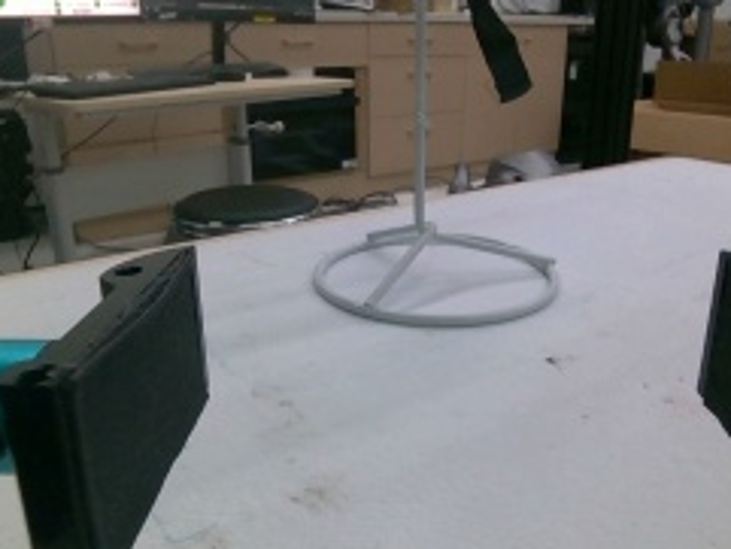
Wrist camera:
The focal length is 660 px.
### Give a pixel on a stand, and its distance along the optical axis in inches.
<438, 280>, 14.9 inches

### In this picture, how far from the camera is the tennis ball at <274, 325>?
The camera can't see the tennis ball from here.

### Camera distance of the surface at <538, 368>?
10.9 inches from the camera.

